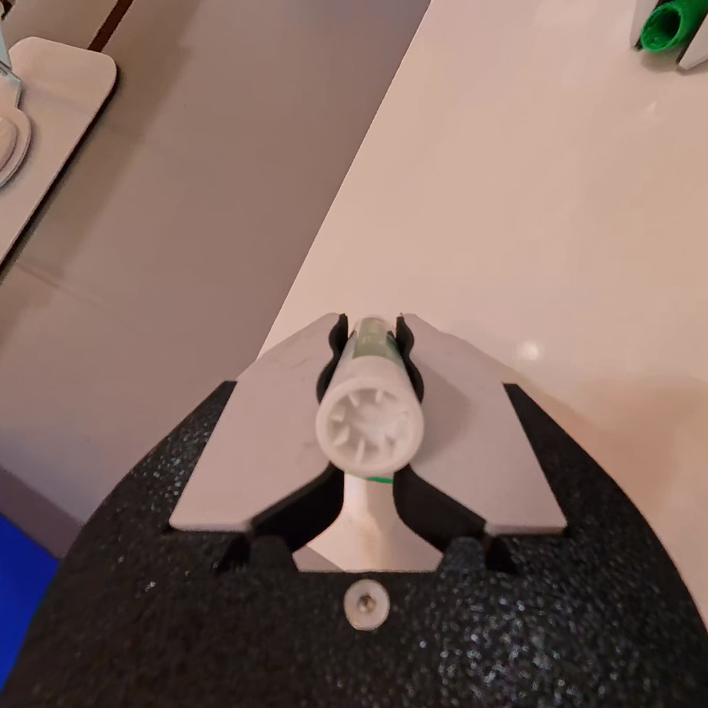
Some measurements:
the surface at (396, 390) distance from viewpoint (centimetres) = 6.2
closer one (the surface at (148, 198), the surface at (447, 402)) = surface at (447, 402)
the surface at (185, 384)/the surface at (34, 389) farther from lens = surface at (34, 389)
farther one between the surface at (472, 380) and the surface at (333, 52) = surface at (333, 52)
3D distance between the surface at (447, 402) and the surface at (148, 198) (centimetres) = 26.4
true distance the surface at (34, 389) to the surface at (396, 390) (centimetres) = 28.9
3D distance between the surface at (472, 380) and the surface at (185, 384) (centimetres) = 17.4
